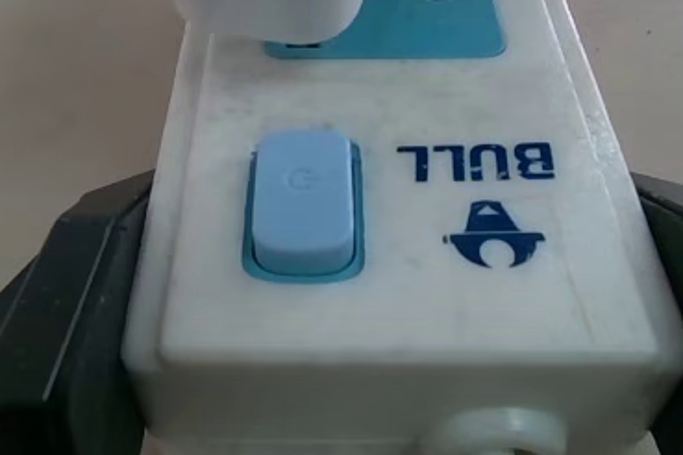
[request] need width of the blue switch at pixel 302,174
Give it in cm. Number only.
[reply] 1.1
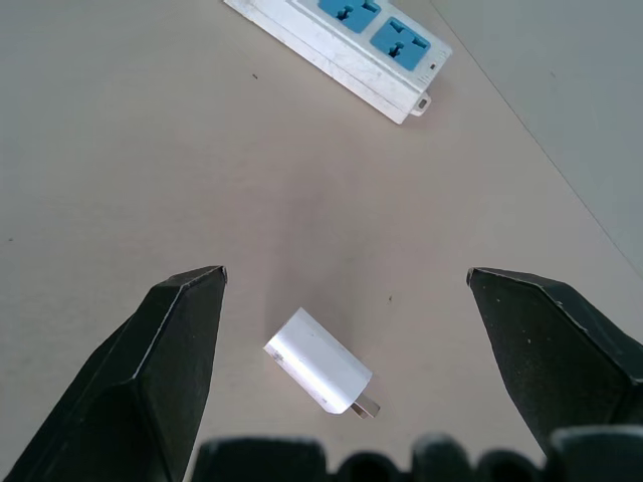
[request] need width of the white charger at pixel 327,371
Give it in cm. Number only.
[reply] 2.7
